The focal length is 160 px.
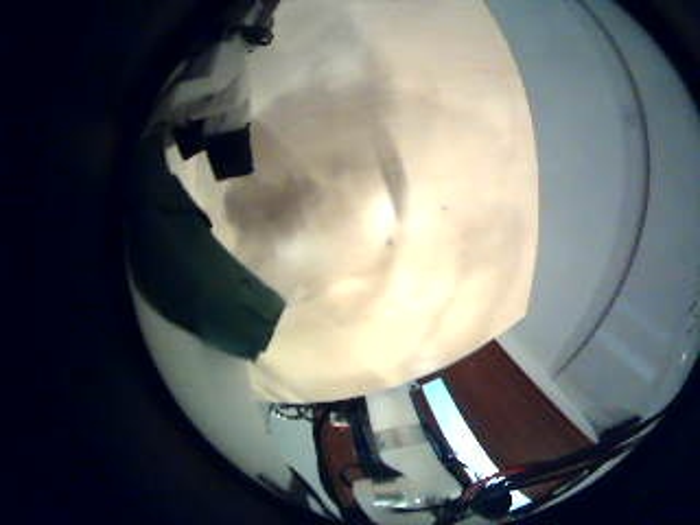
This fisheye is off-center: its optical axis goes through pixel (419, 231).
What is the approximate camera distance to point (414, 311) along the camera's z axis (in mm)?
182

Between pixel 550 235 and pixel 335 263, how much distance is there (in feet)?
2.508

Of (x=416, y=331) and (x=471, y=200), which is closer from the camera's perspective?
(x=471, y=200)

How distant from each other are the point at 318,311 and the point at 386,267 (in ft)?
0.293

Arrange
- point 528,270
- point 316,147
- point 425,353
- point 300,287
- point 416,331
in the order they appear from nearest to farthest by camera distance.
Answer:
point 316,147
point 300,287
point 416,331
point 425,353
point 528,270

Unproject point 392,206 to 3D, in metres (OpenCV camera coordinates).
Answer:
(-0.024, -0.021, 0.140)

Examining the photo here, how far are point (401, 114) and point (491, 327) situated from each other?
0.331 m

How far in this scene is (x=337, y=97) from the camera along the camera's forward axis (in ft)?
0.326

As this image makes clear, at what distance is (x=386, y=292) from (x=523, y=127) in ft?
0.836

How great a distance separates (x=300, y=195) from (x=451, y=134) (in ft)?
0.468

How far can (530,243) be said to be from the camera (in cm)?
22.2

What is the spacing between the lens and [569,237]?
1.574ft

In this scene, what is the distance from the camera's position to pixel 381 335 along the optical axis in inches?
6.97

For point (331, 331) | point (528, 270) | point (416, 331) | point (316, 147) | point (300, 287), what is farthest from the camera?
point (528, 270)

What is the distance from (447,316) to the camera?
0.202 meters

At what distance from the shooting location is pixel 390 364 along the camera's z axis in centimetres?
19.9

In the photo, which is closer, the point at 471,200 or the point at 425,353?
the point at 471,200

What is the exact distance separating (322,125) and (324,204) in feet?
0.211

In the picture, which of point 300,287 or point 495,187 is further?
point 495,187

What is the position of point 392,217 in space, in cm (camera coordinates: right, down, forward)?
(-2.5, -1.2, 14.3)

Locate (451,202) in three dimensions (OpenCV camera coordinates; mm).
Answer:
(31, -28, 158)

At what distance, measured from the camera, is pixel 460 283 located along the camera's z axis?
0.630 feet

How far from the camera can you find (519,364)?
910 mm
